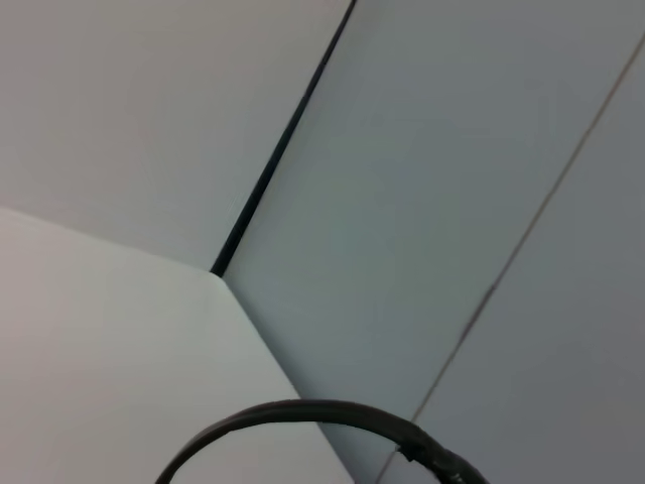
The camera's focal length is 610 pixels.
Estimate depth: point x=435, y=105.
Depth: 53 centimeters.
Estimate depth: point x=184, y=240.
Depth: 78 centimeters.
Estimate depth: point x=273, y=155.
Depth: 79 centimeters.
